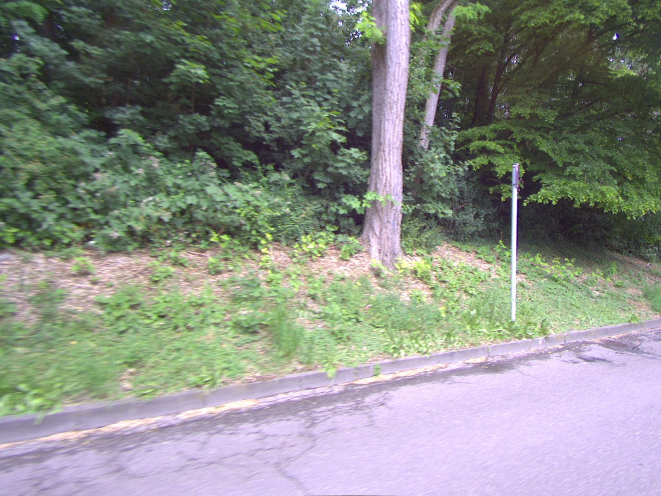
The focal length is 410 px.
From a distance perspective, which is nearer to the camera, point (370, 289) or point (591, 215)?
point (370, 289)

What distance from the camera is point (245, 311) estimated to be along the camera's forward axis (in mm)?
5365

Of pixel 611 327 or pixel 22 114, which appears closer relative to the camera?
pixel 22 114

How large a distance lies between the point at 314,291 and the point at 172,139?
146 inches

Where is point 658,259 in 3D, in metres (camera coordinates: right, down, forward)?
(14.02, 0.48, 16.57)

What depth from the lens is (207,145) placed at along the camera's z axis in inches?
322

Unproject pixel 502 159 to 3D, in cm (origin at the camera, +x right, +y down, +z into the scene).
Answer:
(457, -225, 1051)

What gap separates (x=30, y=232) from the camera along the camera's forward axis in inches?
230

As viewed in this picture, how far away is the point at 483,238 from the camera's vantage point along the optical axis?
12093mm

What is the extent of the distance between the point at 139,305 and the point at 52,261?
4.84ft

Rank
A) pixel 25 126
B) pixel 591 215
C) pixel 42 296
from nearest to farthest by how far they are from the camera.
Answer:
pixel 42 296 < pixel 25 126 < pixel 591 215

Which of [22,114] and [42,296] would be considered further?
[22,114]

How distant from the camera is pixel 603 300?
8.88m

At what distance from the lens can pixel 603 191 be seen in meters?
9.52

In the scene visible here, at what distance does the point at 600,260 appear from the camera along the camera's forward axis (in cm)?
1346

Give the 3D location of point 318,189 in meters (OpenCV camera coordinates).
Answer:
(-0.22, -1.10, 7.96)

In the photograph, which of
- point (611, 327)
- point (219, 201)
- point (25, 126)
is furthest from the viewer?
point (611, 327)

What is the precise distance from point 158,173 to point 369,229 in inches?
146

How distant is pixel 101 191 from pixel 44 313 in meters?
2.04

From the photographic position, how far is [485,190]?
1338 cm

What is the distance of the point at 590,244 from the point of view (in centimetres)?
1542

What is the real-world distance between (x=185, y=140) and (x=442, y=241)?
6612 millimetres

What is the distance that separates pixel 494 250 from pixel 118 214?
8993 millimetres
